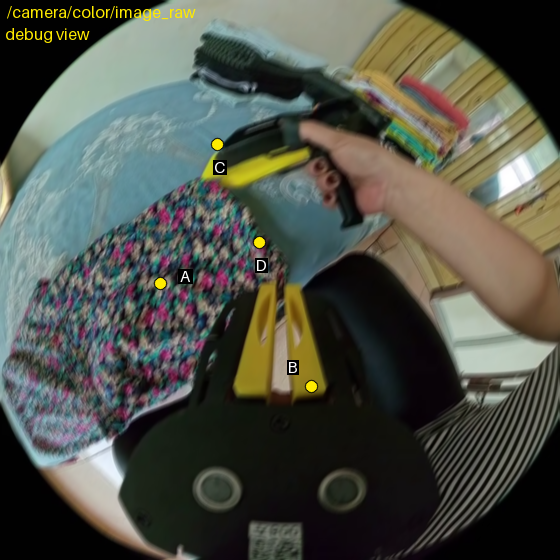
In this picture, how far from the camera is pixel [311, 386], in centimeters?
Depth: 6.0 centimetres.
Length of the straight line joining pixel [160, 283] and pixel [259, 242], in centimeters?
approx 16.3 centimetres
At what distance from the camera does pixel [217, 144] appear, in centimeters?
Around 36.7 centimetres.
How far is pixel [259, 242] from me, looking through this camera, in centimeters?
It's roughly 27.3 centimetres from the lens.
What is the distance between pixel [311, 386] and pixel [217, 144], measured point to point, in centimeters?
The distance is about 54.0 centimetres.
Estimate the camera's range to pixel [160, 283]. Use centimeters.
Looks like 21.6 centimetres.
